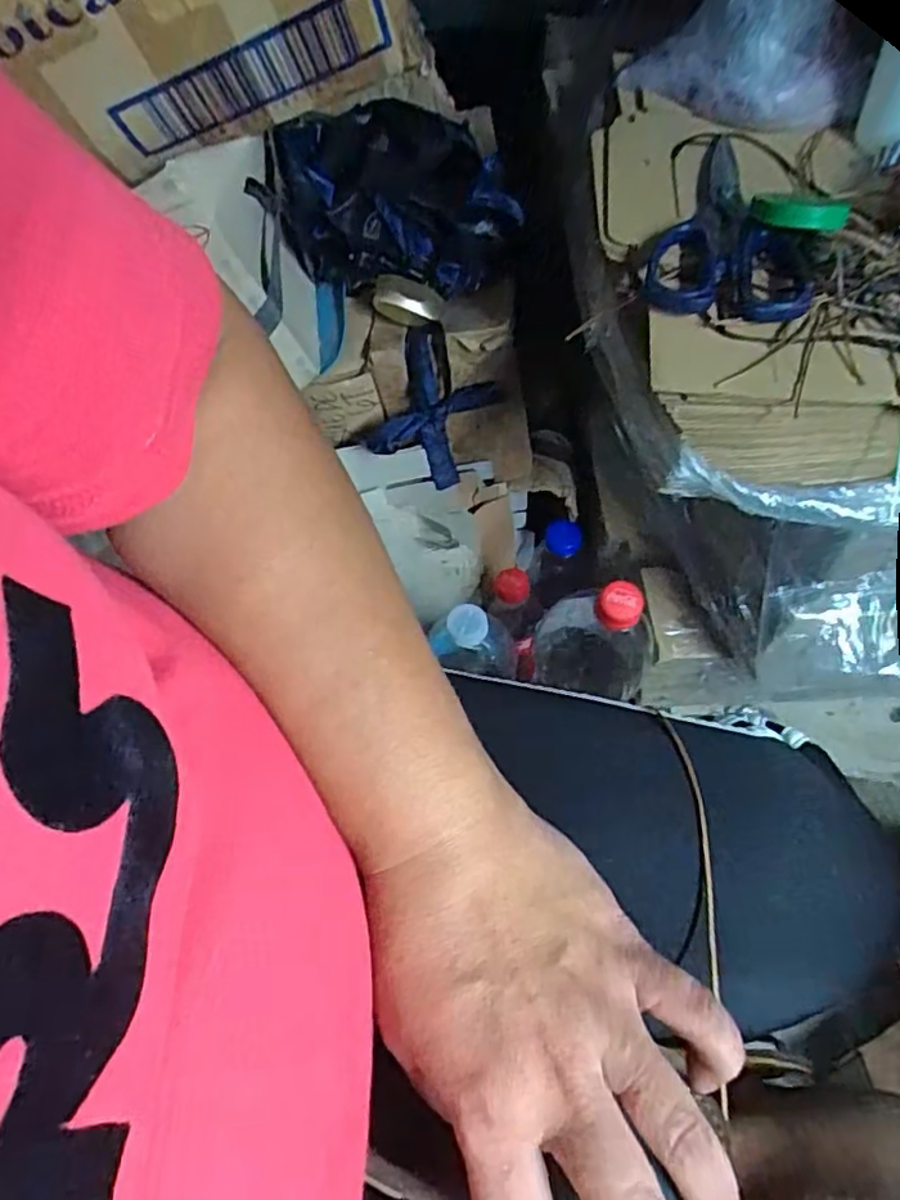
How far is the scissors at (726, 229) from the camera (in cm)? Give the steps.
Edge pixels: (723, 135), (723, 317)
Actual size across the view ≈ 10.4 cm
Size in pixels = 317 − 135 = 182 px
Focal length ≈ 710 px
Depth = focal length × actual size ÷ size in pixels = 710 × 10.4 ÷ 182 = 40.6 cm
